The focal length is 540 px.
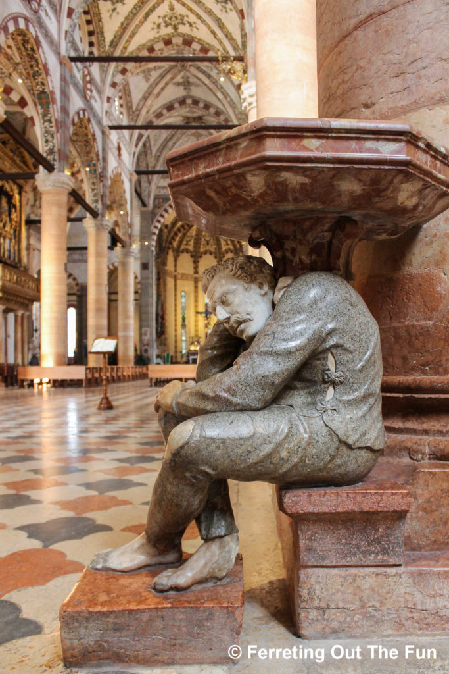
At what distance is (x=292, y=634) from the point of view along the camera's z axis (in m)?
1.53

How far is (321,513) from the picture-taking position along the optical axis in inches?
57.8

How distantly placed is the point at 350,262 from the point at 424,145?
458mm

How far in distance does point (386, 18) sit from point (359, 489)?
177 cm

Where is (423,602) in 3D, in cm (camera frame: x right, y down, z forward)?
(57, 75, 152)

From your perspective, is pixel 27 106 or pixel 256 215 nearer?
pixel 256 215

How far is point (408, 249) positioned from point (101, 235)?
1922 cm

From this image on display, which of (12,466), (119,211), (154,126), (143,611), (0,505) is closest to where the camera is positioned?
(143,611)

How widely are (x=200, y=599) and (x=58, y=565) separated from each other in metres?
0.90

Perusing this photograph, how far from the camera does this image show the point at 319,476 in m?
1.48

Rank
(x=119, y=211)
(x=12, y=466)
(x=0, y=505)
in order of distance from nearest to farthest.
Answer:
(x=0, y=505), (x=12, y=466), (x=119, y=211)

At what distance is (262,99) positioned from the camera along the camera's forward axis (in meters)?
4.97

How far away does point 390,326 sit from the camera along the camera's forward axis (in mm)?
1991

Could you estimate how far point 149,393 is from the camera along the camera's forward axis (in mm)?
12922

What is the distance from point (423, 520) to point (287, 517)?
1.55ft

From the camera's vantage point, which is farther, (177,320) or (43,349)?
(177,320)

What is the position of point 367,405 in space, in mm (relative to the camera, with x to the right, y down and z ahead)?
(410, 196, 1535)

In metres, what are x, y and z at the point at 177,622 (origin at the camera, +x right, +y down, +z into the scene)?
(-0.12, 0.76, 1.42)

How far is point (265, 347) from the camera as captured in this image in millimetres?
1433

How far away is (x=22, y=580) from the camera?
1979 mm

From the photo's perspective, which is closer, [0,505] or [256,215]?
[256,215]

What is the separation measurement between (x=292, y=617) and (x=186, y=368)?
38.9 feet

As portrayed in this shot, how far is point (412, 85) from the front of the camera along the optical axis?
199 cm
